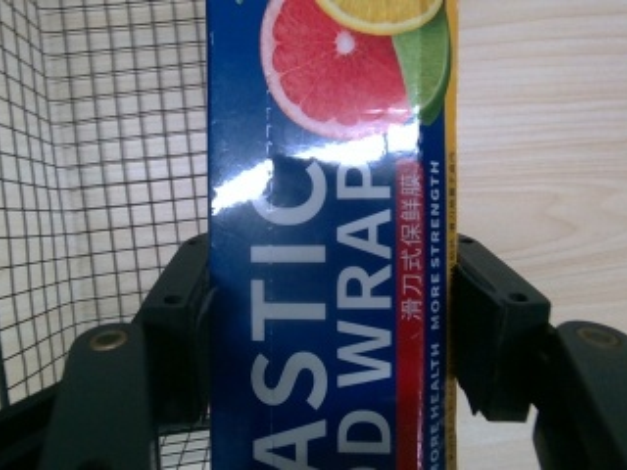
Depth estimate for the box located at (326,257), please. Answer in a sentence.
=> Along the camera's viewing axis, the box located at (326,257) is 8.0 cm out.
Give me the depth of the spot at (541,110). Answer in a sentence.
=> Along the camera's viewing axis, the spot at (541,110) is 27.3 cm out.
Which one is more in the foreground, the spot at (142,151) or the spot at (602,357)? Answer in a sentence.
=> From the camera's viewpoint, the closer of the spot at (142,151) and the spot at (602,357) is the spot at (602,357).
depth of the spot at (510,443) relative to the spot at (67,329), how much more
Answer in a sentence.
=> Measured from the camera, the spot at (510,443) sits behind the spot at (67,329) by 3.8 cm.
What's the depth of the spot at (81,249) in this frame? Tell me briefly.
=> The camera depth at the spot at (81,249) is 24.0 cm.
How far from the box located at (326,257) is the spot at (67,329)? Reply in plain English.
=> Straight-line distance, the spot at (67,329) to the box located at (326,257): 22.4 cm.
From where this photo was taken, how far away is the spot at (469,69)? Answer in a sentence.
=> The camera's distance to the spot at (469,69) comes out to 26.6 cm.
